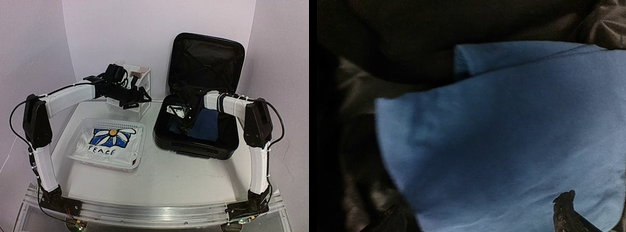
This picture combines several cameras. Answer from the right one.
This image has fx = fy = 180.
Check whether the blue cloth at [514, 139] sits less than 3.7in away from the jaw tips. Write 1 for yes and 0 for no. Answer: 1
